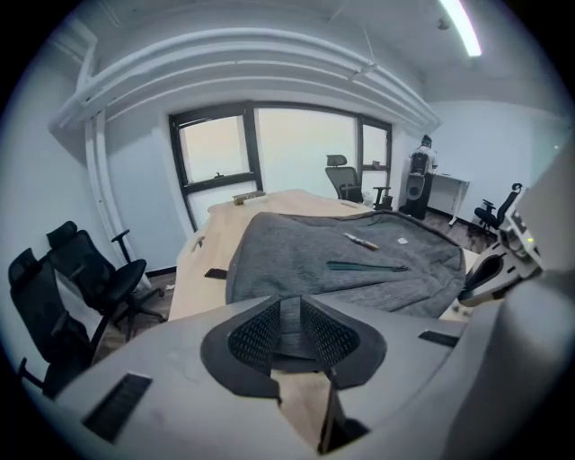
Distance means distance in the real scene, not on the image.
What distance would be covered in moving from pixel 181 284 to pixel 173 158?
1.580 meters

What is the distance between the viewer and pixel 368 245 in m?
0.230

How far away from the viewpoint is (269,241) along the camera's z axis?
0.197m

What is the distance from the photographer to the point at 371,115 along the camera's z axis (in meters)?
1.599

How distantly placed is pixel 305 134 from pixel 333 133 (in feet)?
1.536

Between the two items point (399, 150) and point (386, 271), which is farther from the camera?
point (399, 150)

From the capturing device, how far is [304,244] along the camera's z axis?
18.9cm

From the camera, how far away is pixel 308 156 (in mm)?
1668

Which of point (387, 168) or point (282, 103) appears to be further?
point (387, 168)

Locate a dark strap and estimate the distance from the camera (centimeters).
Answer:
(359, 266), 16.9 centimeters

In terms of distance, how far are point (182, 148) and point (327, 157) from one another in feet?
5.858

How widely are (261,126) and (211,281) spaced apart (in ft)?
5.635

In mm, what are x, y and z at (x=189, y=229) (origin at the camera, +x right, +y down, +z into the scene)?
(-1152, -1, 1337)

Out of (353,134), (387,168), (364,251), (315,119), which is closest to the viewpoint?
(364,251)

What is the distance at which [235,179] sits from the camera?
1472 mm

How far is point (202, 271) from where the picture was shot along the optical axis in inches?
11.18

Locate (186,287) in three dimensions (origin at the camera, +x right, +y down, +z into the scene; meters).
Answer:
(-0.222, 0.125, 0.236)

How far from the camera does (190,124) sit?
1.045 metres
